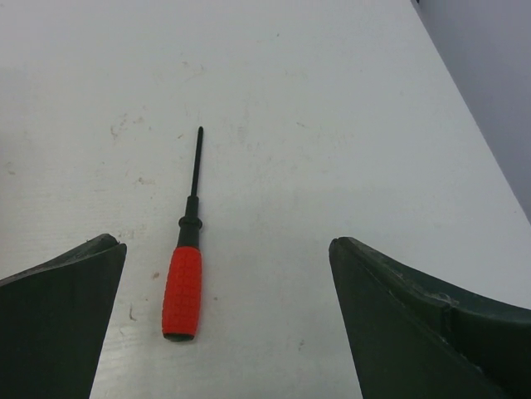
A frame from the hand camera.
In the photo, the screwdriver @ 180,305 is found to the left of the gripper.
The scene depth at the screwdriver @ 180,305 is 8.4 in.
